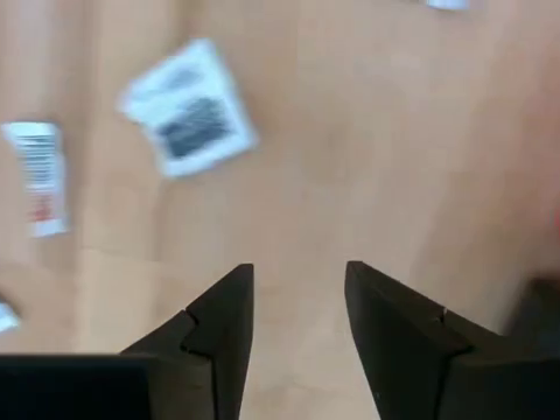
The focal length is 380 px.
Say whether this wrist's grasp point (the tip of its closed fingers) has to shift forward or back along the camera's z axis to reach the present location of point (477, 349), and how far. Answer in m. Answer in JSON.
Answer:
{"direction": "back", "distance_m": 0.050}

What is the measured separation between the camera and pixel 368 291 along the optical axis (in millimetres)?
88

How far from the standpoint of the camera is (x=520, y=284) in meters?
0.21

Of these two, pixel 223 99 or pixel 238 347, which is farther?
pixel 223 99

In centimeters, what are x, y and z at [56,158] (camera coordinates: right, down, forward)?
(-11.9, -2.8, 19.4)

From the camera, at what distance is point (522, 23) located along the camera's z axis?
0.560ft

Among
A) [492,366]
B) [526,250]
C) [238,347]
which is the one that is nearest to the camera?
[492,366]

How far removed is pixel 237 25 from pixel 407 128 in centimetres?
9.4

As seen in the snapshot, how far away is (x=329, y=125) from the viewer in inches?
7.34

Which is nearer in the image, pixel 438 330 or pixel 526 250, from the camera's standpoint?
pixel 438 330

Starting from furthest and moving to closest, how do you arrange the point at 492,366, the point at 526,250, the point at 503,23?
the point at 526,250 → the point at 503,23 → the point at 492,366

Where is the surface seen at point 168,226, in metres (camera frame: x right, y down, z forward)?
(-0.062, 0.009, 0.205)

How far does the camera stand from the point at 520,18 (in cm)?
17.0

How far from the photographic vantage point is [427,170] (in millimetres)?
193

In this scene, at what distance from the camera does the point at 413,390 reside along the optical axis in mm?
69

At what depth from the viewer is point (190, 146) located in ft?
0.62

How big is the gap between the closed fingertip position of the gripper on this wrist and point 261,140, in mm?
97

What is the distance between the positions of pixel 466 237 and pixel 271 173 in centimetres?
10.9

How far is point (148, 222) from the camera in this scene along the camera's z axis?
205 millimetres

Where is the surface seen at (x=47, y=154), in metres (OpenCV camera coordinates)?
(-0.124, -0.029, 0.193)

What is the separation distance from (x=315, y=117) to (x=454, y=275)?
0.383 feet

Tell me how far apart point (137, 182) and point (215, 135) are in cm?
5.1

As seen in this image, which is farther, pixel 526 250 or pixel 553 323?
pixel 526 250

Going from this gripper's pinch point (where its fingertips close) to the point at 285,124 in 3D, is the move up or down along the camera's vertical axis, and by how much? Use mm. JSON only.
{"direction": "up", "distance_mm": 61}

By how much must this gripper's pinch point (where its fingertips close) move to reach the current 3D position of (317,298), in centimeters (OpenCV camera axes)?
(1.6, 3.2, 10.9)

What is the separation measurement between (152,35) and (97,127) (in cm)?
5.4

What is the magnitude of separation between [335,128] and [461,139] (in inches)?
2.42
